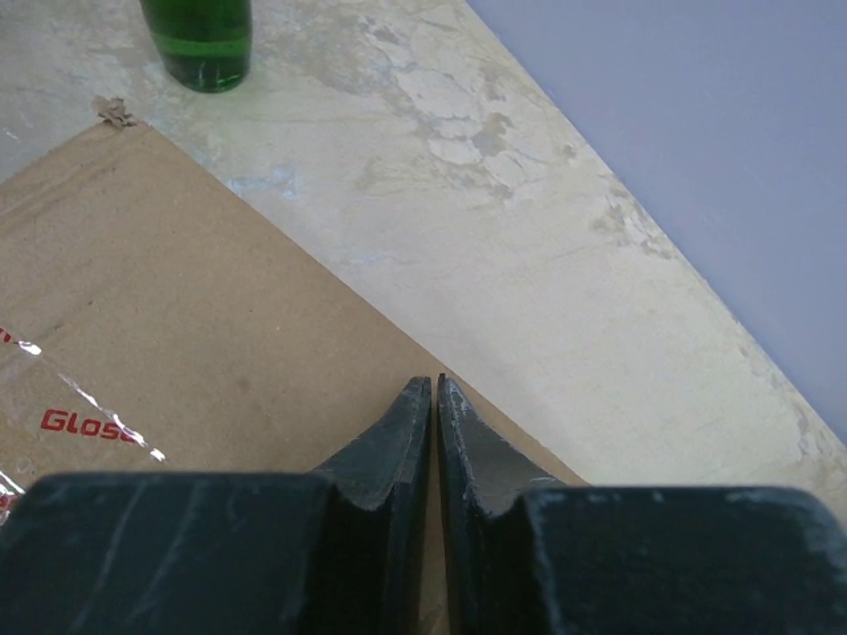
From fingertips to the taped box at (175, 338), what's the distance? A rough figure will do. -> 7 centimeters
